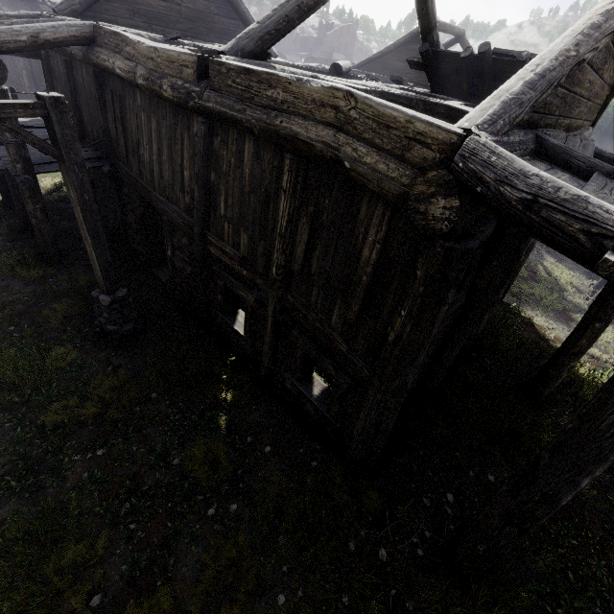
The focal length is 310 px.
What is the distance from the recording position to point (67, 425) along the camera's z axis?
18.1ft

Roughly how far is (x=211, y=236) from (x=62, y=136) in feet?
8.81

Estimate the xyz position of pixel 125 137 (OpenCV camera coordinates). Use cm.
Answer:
(-462, -430, 780)

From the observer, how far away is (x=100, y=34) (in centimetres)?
690

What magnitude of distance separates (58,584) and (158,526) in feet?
3.87

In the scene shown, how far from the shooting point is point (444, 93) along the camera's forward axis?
10.2 metres

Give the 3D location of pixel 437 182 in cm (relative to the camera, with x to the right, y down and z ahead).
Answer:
(125, -119, 294)

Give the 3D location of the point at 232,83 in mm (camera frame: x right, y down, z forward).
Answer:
(-1118, -3355, 4617)

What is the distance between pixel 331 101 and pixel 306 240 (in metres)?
1.73

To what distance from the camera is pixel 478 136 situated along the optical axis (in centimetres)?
275

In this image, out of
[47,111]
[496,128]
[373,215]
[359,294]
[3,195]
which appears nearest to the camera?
[496,128]

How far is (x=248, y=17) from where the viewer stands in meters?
11.4

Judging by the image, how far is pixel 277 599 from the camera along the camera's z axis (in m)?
4.12

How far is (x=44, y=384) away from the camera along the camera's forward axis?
612cm

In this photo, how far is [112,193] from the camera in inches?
393

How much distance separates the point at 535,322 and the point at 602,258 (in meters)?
10.5

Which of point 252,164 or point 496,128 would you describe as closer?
point 496,128

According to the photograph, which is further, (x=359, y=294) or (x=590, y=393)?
(x=590, y=393)

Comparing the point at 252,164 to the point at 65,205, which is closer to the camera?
the point at 252,164

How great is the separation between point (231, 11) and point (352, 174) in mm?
14721

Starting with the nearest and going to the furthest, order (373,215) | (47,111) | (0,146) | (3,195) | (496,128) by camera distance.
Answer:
(496,128) → (373,215) → (47,111) → (0,146) → (3,195)

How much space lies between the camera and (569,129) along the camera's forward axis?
6008 mm

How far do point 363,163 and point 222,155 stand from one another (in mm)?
3028
